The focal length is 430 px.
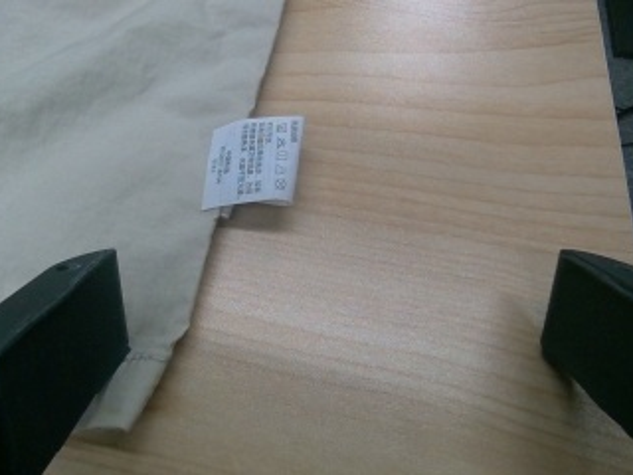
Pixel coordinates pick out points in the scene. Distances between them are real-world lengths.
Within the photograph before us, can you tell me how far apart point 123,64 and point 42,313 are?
101mm

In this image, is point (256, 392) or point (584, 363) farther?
point (256, 392)

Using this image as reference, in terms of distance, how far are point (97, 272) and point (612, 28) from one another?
1.42 meters

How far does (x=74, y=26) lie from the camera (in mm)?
142

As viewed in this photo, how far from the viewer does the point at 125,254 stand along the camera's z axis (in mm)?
110

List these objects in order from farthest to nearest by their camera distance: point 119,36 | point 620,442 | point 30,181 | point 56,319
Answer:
point 119,36, point 30,181, point 620,442, point 56,319

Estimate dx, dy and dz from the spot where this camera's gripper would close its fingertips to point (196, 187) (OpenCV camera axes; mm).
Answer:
(-37, -20, 5)

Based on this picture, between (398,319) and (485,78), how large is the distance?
8.4 cm

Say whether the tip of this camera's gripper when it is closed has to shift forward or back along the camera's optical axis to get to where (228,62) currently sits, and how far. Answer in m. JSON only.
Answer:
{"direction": "forward", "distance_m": 0.024}

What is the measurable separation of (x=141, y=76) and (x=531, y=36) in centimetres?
12.9

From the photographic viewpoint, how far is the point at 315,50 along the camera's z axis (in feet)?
0.47

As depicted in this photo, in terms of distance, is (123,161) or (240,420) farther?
(123,161)

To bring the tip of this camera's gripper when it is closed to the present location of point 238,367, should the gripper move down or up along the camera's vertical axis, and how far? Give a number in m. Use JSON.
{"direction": "down", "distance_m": 0.024}

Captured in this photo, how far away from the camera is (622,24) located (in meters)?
1.13

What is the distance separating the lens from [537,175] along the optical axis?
0.12m

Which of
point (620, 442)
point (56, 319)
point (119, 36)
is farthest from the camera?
point (119, 36)

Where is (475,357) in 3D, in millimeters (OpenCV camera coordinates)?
(37, 28, 102)

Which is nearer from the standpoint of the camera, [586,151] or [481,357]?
[481,357]

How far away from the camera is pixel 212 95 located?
0.13 metres

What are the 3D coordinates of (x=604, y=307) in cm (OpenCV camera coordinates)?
(4.8, 1.2, 7.3)

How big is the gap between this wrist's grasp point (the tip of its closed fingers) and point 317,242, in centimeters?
0.6

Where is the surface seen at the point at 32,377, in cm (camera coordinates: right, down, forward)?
(-4.1, 2.0, 6.0)

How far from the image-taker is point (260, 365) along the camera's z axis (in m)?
0.10

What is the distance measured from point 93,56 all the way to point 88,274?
9.6cm

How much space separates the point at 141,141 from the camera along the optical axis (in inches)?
4.80

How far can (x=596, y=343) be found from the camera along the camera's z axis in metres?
0.07

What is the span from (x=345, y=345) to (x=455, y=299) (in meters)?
0.03
